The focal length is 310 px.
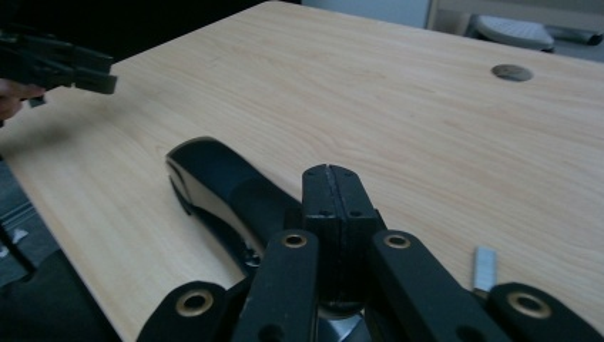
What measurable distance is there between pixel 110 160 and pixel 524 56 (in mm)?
575

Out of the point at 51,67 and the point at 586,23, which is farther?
the point at 586,23

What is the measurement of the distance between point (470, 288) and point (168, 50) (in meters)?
0.588

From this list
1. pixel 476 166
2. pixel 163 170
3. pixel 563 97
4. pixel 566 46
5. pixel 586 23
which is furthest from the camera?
pixel 566 46

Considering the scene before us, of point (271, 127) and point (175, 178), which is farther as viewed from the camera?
point (271, 127)

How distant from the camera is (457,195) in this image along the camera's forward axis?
275 mm

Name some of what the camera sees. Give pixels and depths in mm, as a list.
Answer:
- strip (483, 270): 215 mm
- stapler (220, 177): 216 mm

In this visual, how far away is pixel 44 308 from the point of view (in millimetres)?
309

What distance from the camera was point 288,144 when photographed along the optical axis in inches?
13.57

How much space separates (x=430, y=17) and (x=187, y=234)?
151.5cm

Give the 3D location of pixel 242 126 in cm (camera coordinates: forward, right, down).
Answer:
(37.6, -7.1, -5.4)

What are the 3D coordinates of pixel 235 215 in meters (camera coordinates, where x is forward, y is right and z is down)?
(0.199, -0.042, 0.029)

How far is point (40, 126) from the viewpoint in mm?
412

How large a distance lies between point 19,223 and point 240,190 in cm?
123.0

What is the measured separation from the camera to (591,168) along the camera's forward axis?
286 millimetres

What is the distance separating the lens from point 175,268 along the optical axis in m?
0.245

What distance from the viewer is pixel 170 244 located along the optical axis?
26.2cm

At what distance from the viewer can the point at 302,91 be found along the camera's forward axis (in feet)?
1.389
